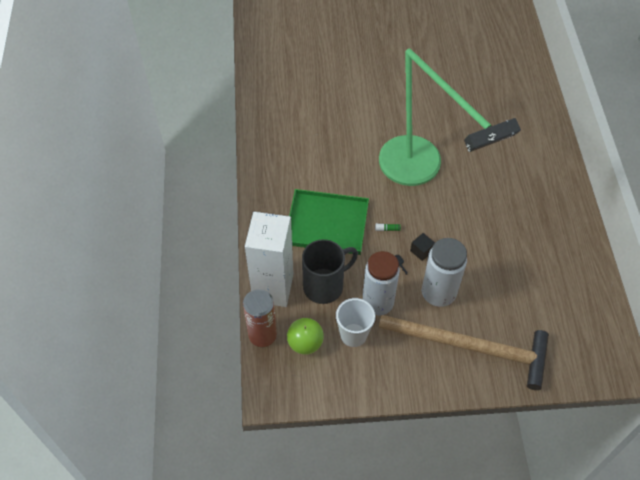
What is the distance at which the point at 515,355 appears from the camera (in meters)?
1.451

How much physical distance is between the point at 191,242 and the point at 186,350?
15.61 inches

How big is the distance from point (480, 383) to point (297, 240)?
454 mm

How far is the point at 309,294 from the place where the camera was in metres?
1.520

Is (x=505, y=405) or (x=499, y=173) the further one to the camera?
(x=499, y=173)

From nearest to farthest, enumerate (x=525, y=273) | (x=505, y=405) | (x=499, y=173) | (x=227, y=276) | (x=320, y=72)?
(x=505, y=405) → (x=525, y=273) → (x=499, y=173) → (x=320, y=72) → (x=227, y=276)

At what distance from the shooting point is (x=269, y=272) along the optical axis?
1.426m

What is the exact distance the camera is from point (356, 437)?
7.633ft

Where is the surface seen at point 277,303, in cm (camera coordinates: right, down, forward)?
(-8.1, 12.1, 152.2)

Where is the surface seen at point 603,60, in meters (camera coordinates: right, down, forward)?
(1.118, -0.708, 3.150)

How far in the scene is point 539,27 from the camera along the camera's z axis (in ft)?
6.378

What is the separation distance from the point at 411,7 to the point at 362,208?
0.625 meters

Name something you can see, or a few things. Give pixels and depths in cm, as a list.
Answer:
- mug (323, 263): 155.2 cm
- jar (444, 272): 142.1 cm

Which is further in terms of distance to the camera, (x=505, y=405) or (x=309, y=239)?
(x=309, y=239)

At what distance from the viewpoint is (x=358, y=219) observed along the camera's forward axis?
1.635m

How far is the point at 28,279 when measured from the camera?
1288 millimetres

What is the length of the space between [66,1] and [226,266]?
3.863 ft

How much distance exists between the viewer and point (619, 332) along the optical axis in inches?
59.15
